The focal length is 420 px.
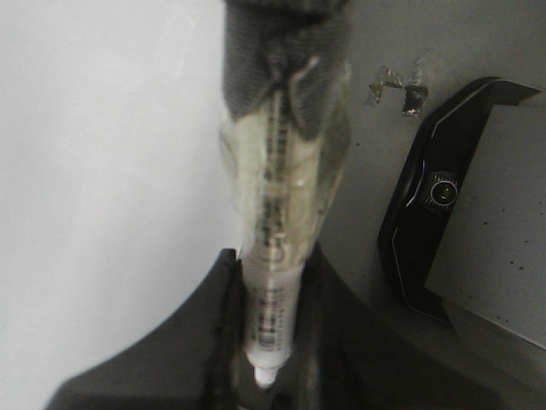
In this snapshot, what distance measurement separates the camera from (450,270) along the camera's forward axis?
0.760 meters

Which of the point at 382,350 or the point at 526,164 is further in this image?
the point at 526,164

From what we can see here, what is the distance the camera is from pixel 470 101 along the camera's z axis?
2.817 feet

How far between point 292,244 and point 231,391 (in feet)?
0.116

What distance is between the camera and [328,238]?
1039 mm

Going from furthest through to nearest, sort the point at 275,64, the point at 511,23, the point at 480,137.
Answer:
the point at 511,23 → the point at 480,137 → the point at 275,64

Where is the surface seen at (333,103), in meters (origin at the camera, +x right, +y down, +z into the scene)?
(0.012, -0.016, 0.082)

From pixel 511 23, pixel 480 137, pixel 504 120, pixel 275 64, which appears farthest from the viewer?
pixel 511 23

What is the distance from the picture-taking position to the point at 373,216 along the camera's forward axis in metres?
1.020

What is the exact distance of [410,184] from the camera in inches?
37.02

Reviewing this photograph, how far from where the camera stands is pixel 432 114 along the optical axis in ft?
3.169

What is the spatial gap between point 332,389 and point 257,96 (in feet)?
0.169

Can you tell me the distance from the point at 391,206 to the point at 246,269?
940mm

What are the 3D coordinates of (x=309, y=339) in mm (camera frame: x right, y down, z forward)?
(8, 34, 94)

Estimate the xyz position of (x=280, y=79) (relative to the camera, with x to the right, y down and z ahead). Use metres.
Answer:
(0.001, -0.017, 0.066)

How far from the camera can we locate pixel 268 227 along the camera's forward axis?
0.099 metres

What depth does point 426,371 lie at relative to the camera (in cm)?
6.8

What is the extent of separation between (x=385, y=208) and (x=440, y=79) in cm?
32.8

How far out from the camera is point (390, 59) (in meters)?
0.995

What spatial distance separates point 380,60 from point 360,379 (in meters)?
1.019

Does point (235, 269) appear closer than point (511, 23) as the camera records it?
Yes

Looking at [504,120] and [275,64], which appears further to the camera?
[504,120]

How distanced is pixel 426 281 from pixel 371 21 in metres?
0.604
